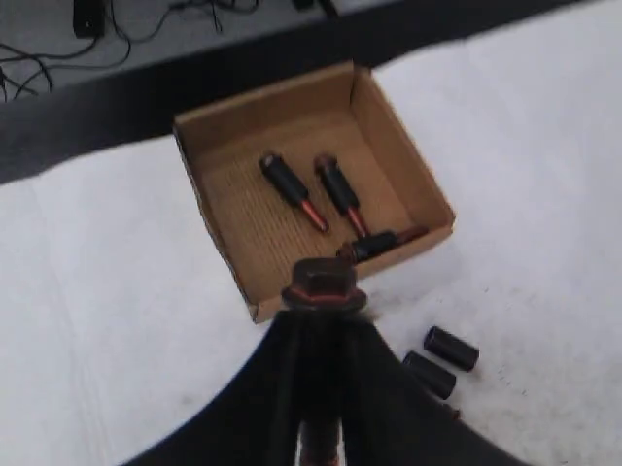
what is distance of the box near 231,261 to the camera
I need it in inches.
Estimated at 13.7 inches.

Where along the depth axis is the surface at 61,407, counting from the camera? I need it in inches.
About 11.7 inches.

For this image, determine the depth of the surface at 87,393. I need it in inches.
Approximately 11.9 inches.

